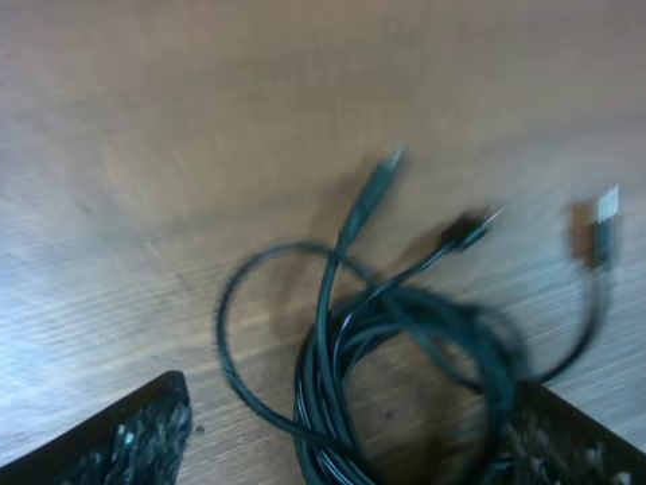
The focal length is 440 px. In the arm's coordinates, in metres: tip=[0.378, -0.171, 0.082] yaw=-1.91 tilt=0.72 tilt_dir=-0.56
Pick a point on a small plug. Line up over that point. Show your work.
Small plug: at (464, 233)
Where the gripper would land: (314, 377)
Gap right in the image: about 0.071 m
Gap up in the image: about 0.065 m
Image right, in the arm's axes = (cos(yaw), sin(yaw)) = (cos(-1.91), sin(-1.91)) = (-0.333, -0.943)
Image up, in the arm's axes = (-sin(yaw), cos(yaw)) = (0.943, -0.333)
Move = gap right * image right + gap up * image up = 0.071 * (-0.333, -0.943) + 0.065 * (0.943, -0.333) = (0.038, -0.089) m
New position = tip + move = (0.378, -0.171) + (0.038, -0.089) = (0.416, -0.260) m
Distance to move = sqrt(0.038^2 + (-0.089)^2) = 0.097 m
Lined up already (within 0.02 m)? 0.097 >= 0.02, so no
